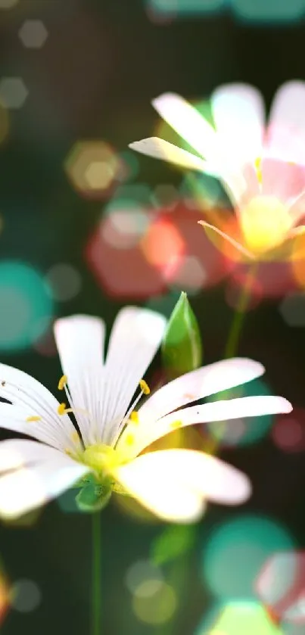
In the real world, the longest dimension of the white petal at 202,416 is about 13 mm.
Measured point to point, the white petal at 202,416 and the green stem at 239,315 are 21 mm apart.
